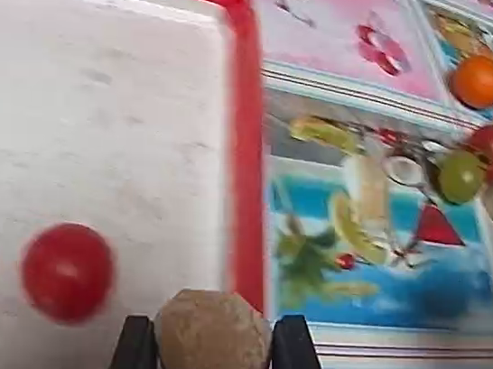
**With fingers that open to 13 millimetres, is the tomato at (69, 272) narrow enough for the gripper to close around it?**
no

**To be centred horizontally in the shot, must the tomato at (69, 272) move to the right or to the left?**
right

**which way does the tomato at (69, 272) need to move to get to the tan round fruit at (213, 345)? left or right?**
right

